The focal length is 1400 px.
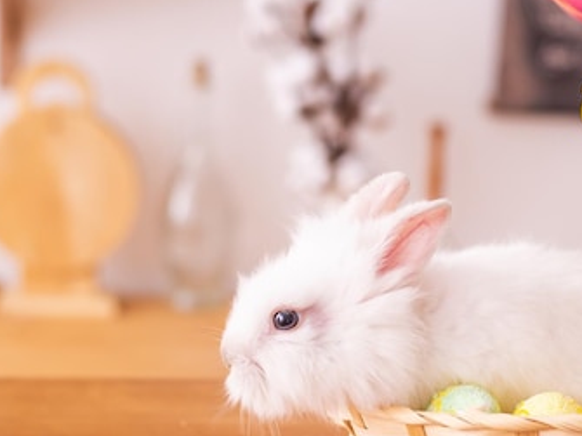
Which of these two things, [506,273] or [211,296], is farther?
[211,296]

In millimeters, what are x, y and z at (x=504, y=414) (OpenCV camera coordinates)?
(133, 123, 866)

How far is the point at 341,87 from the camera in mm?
1940

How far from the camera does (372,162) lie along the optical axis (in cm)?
201

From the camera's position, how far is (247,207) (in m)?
2.18

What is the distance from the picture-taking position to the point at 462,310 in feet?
3.06

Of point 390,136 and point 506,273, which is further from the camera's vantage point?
point 390,136

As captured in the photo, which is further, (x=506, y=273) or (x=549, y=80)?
(x=549, y=80)

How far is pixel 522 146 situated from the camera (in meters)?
2.16

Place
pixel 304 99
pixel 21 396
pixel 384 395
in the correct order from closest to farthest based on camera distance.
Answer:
pixel 384 395, pixel 21 396, pixel 304 99

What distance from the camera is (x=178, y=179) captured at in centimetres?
206

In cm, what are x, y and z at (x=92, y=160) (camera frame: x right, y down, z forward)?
(-29, -8, 205)

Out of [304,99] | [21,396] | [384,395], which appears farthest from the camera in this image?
[304,99]

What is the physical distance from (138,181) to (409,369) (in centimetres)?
119

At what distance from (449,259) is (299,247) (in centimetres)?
11

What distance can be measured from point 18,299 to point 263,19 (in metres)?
0.53

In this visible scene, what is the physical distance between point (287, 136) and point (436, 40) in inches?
10.7

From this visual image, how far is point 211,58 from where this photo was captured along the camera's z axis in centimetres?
213

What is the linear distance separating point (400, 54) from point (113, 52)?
1.43ft

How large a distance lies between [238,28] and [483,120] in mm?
401

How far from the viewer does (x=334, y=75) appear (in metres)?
1.93

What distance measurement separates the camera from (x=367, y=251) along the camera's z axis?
0.92m

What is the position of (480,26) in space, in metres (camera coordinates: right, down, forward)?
(0.29, -0.29, 2.13)
